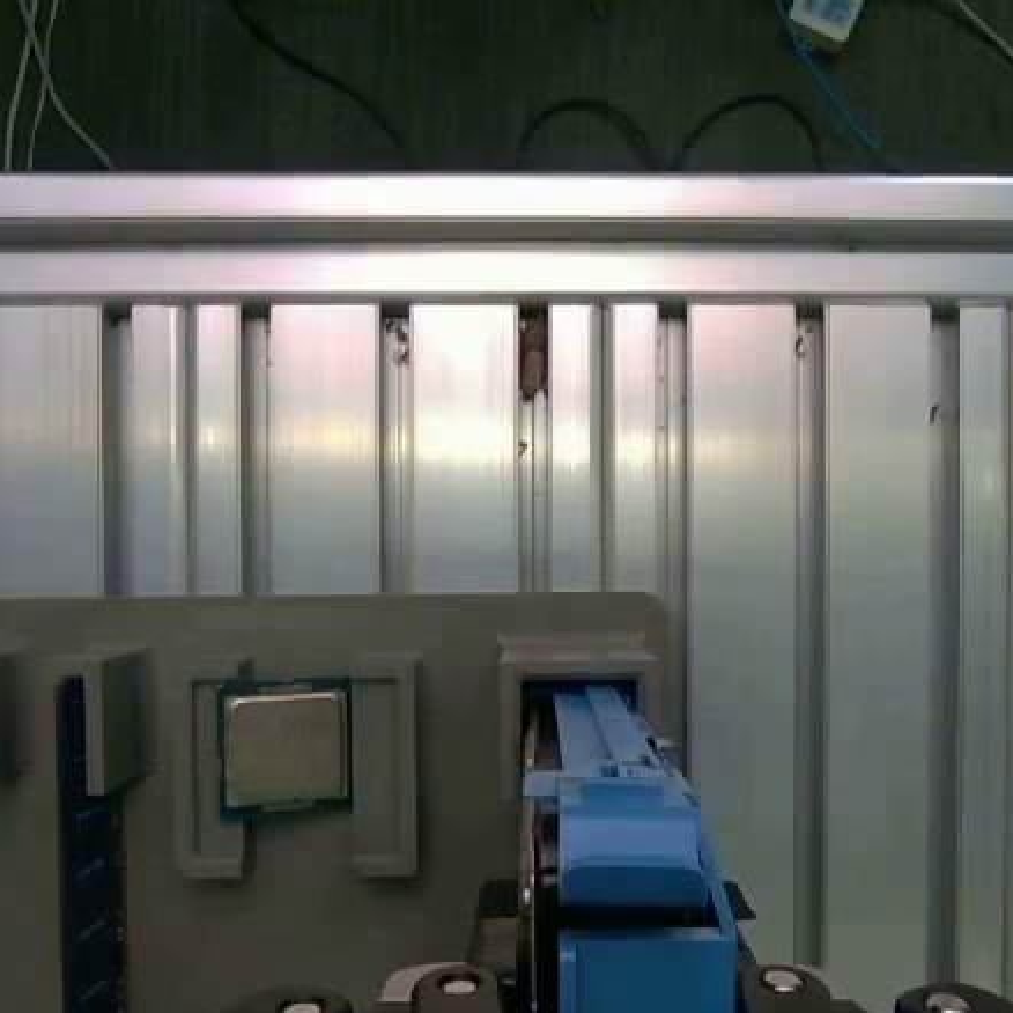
**Width of the small square silver chip @ <283, 729> greater than 1 centimetre?**
yes

